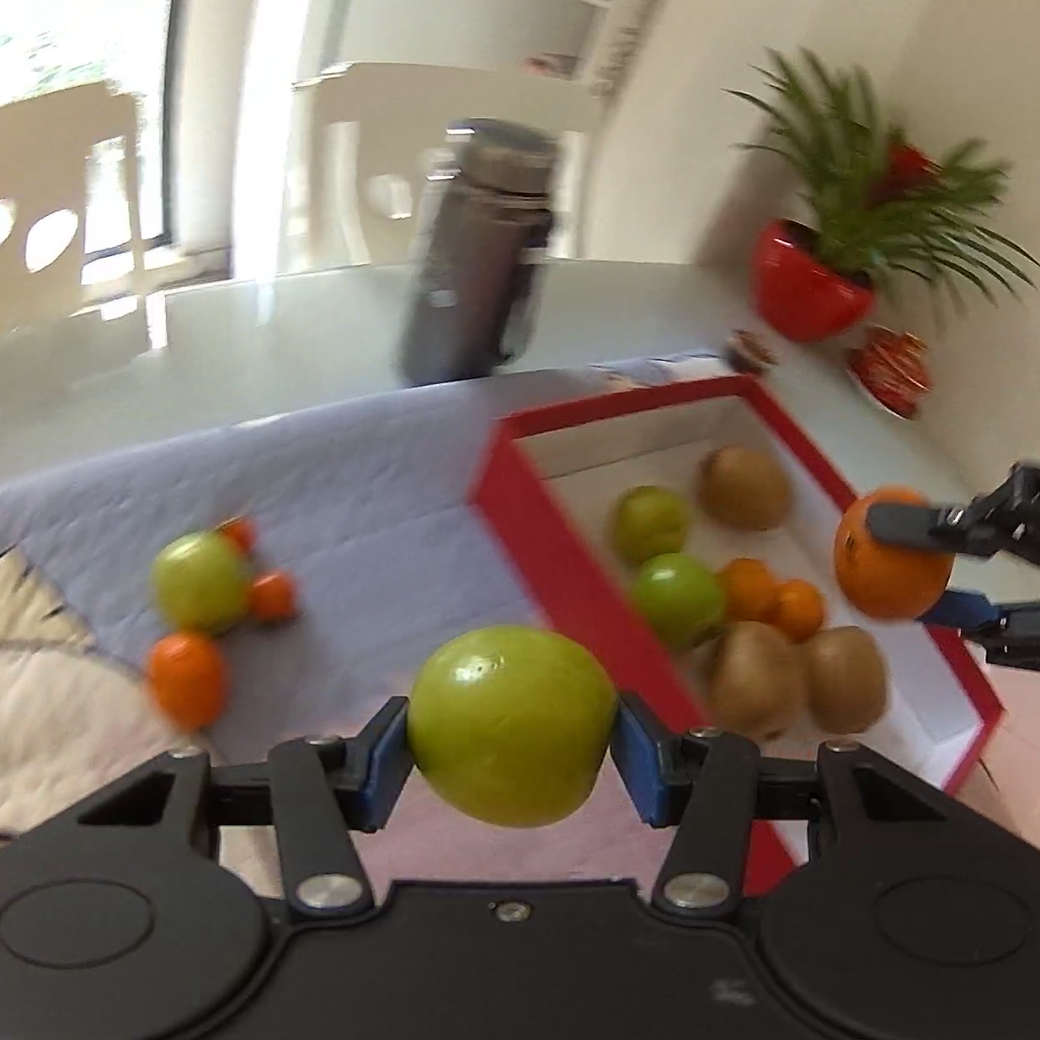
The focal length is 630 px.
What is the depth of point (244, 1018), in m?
0.041
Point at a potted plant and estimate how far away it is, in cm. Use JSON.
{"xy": [825, 272], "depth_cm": 56.7}
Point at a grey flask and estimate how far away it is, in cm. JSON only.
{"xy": [480, 255], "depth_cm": 34.1}
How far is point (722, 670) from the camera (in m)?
0.302
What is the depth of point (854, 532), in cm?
21.9
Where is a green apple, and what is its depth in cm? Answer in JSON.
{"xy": [513, 726], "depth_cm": 12.2}
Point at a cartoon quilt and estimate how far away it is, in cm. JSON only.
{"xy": [358, 491], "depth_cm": 33.6}
